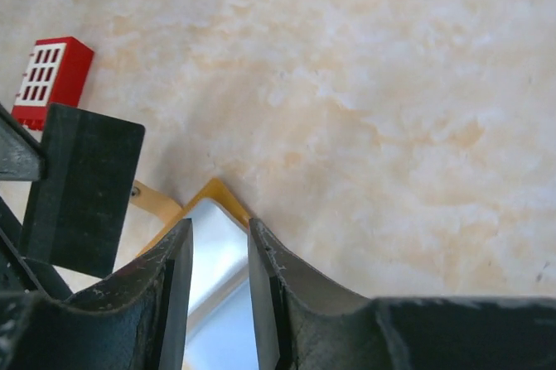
Would it be wrong to say the small red block at (x=52, y=70) is in the left half of the picture?
A. yes
B. no
B
In a depth visualization where nearer surfaces are drawn brighter, which would appear brighter, the small red block at (x=52, y=70) or the held card at (x=81, y=191)?
A. the small red block
B. the held card
B
If a portrait-mode effect kept the foreground crisp and blurred the background, which of the held card at (x=81, y=191) or the small red block at (x=52, y=70) would end up sharper?
A. the held card
B. the small red block
A
